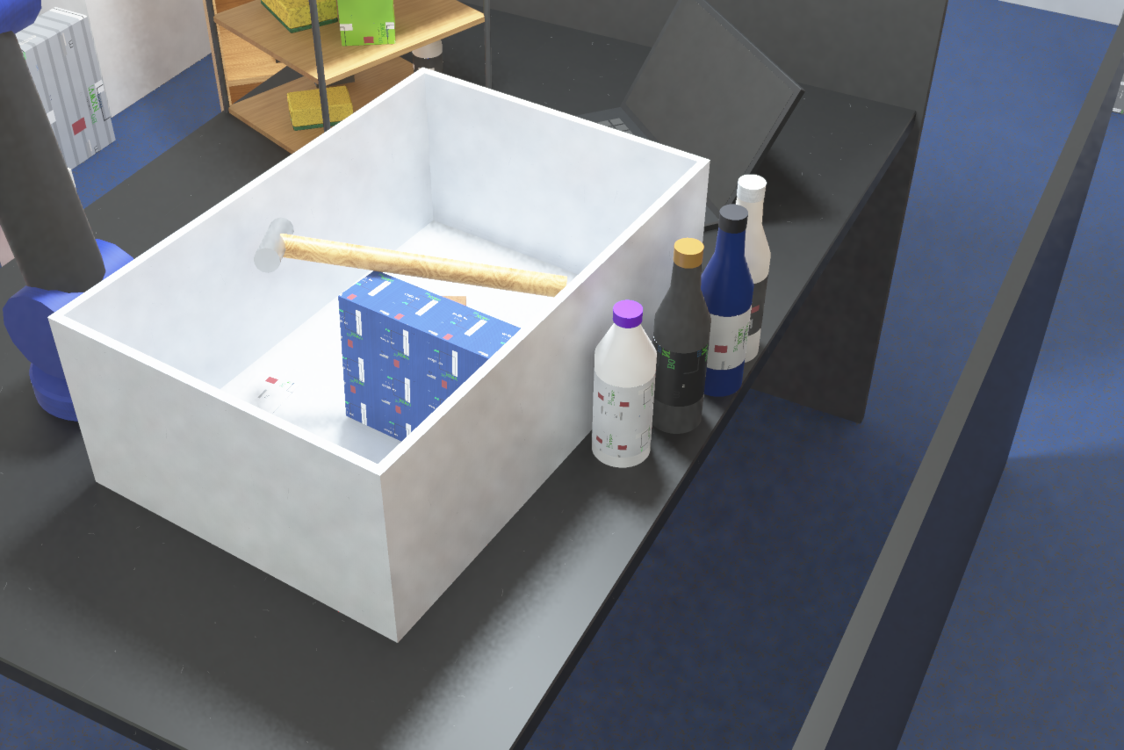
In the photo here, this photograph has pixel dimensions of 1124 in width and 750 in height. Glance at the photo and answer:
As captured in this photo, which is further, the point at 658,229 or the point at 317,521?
the point at 658,229

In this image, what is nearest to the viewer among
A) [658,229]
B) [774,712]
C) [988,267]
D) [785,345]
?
[658,229]

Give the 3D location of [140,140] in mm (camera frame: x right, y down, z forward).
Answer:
(-985, -549, 3215)

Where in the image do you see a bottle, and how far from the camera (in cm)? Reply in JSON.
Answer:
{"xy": [728, 303], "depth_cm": 148.6}

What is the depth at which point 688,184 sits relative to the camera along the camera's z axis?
1515 mm

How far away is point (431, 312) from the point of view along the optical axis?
1417 mm

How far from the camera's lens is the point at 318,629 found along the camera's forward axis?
1309 mm

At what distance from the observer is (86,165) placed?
3.13 metres

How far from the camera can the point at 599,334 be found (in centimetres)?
145.0

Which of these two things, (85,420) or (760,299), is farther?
(760,299)

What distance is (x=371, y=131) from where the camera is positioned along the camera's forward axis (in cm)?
164.3

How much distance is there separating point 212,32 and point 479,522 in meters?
0.98

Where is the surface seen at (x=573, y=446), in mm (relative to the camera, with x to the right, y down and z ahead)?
(13, 78, 1500)

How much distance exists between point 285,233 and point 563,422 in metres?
0.36

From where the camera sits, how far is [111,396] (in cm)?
133.4

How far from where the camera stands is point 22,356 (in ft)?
5.30

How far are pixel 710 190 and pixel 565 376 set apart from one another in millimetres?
541

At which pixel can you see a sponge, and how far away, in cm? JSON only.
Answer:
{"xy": [310, 107], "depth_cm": 198.5}

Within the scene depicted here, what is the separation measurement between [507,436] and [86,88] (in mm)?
2117
